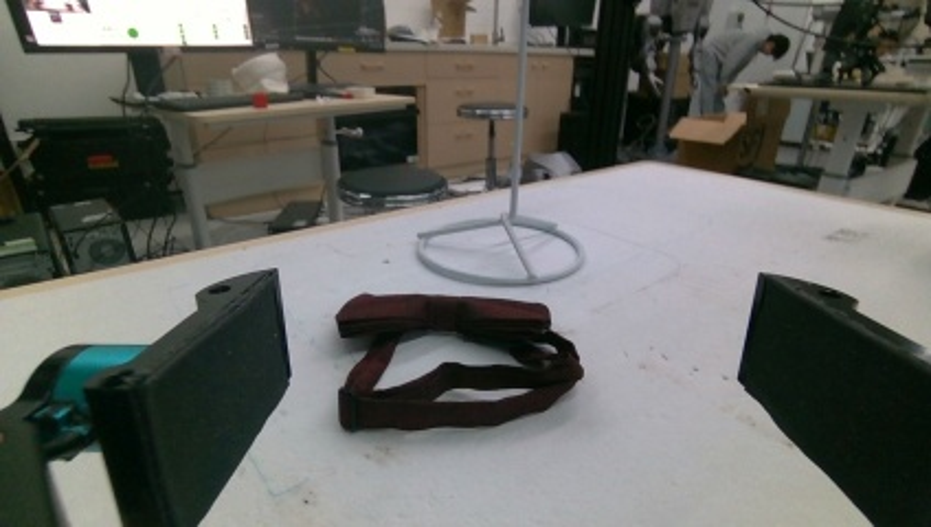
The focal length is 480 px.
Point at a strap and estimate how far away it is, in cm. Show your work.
Location: (508, 323)
Opposite edges: (361, 362), (578, 362)
Size in the image = 578 - 361 = 217 px
Physical size ≈ 10.7 cm
Distance = focal length * physical size / size in the image = 480 * 10.7 / 217 = 23.7 cm
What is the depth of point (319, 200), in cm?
248.5
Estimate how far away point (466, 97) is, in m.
2.92
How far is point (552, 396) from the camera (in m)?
0.22
